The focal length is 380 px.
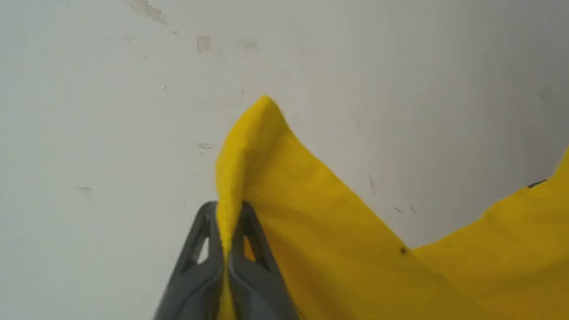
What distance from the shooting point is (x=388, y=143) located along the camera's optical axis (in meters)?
0.455

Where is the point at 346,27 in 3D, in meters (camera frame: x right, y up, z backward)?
(0.066, 0.144, -0.432)

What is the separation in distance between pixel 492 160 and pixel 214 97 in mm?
350

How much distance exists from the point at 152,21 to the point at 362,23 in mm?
224

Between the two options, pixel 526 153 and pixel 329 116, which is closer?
pixel 329 116

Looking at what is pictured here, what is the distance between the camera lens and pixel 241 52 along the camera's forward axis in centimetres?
40.5

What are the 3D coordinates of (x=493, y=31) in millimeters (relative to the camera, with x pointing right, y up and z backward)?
(244, 151, -481)

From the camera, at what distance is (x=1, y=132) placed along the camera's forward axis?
1.134 ft

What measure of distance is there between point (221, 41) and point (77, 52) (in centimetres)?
14.3

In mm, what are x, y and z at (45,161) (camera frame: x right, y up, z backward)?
(-235, -2, -359)

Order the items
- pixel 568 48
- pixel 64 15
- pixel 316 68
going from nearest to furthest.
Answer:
pixel 64 15 < pixel 316 68 < pixel 568 48

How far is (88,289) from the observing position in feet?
1.236

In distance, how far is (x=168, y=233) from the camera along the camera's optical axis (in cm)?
39.7

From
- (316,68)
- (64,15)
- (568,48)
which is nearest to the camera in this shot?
(64,15)

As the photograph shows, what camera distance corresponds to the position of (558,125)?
0.536m

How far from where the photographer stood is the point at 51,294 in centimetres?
36.7

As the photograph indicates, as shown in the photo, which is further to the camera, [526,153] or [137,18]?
[526,153]

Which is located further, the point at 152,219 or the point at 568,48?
the point at 568,48

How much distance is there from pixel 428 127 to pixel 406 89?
2.07 inches

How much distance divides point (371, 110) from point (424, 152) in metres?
0.083

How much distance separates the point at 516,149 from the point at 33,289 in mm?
578

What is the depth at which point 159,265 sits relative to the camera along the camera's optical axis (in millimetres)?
396

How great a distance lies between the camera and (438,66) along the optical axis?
0.465 m
